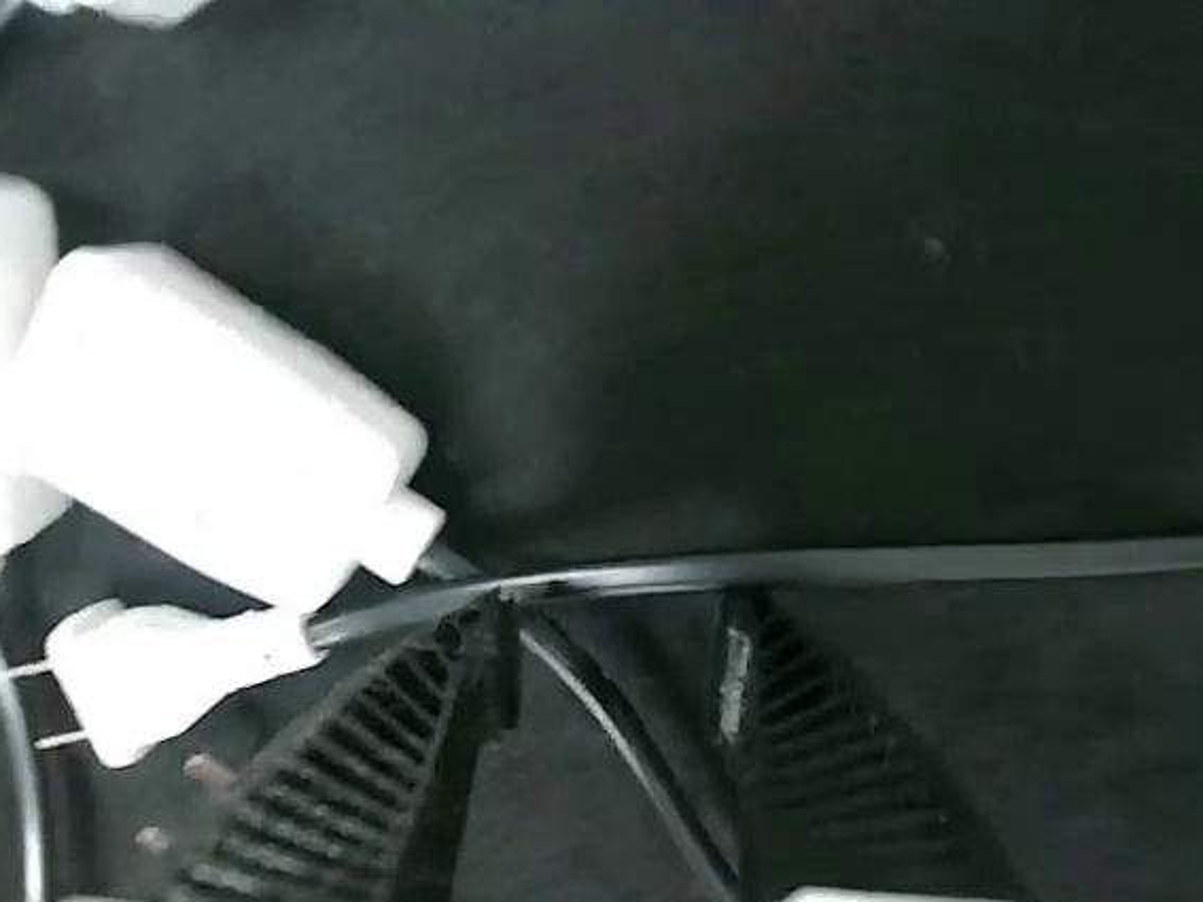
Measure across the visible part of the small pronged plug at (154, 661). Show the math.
Actual span ≈ 3.1 cm
Opposite edges: (72, 706), (247, 611)
Span in the image = √((247 - 72)² + (706 - 611)²) = 199 px
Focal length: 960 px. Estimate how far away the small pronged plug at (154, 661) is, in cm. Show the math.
Depth = focal length × actual span / span in the image = 960 × 3.1 / 199 = 15.0 cm
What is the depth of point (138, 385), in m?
0.121
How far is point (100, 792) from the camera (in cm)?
16.7
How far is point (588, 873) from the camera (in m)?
0.156
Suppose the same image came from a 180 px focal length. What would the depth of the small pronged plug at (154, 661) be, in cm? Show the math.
Depth = focal length × actual span / span in the image = 180 × 3.1 / 199 = 2.8 cm
